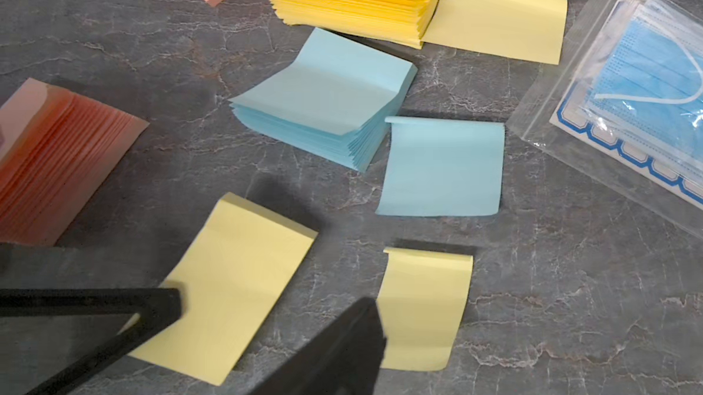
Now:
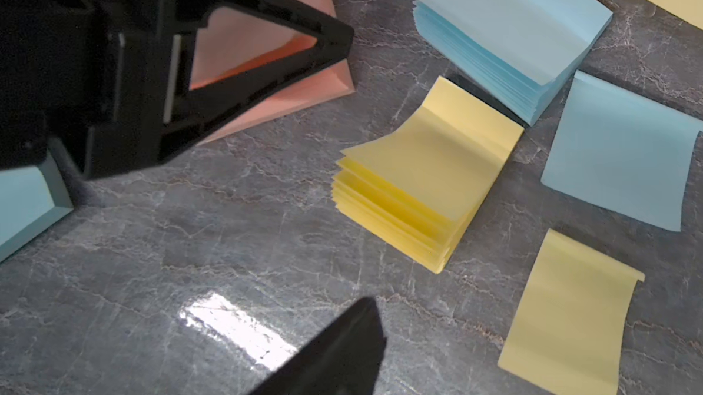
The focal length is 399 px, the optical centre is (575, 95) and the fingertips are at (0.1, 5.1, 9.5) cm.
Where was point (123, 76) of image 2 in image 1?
out of view
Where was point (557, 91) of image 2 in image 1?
[380, 138]
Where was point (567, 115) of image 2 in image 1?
[394, 154]
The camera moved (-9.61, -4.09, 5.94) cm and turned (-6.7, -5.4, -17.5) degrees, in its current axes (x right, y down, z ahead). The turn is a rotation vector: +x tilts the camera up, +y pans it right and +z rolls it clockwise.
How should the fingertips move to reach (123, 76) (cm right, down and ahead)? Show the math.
In image 1: out of view, so can't triangulate
Estimated depth ≈ 11.8 cm
Right of the camera = (x - centre x) × depth / focal length = (123 - 575) × 11.8 / 399 = -13.4 cm
Down from the camera = (y - centre y) × depth / focal length = (76 - 95) × 11.8 / 399 = -0.6 cm
From the fingertips = (right, down, depth) - fingertips = (-13.4, -0.6, 11.8) - (0.1, 5.1, 9.5) = (-13.5, -5.7, 2.3) cm
Between the fingers? no
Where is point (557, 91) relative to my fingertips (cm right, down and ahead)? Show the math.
In image 1: (380, 138)
Lens distortion: small
With the camera's turn undone = (380, 138) rotated by (6.7, 5.4, 17.5) degrees = (427, 38)
Shift in x = 427 - 557 = -130 px
Pixels from centre = 427 - 575 = -148 px
Depth = (focal length × move right - pixels from centre × move ahead) / shift = (399 × (-9.61) - (-148) × 5.94) / (-130) = (-3834.39 - (-879.12)) / (-130) = -2955.27 / (-130) = 22.7 cm
Right of the camera = (x - centre x) × depth / focal length = (557 - 575) × 22.7 / 399 = -1.0 cm
Down from the camera = (y - centre y) × depth / focal length = (91 - 95) × 22.7 / 399 = -0.2 cm
From the fingertips = (right, down, depth) - fingertips = (-1.0, -0.2, 22.7) - (0.1, 5.1, 9.5) = (-1.1, -5.3, 13.2) cm
Between the fingers? no
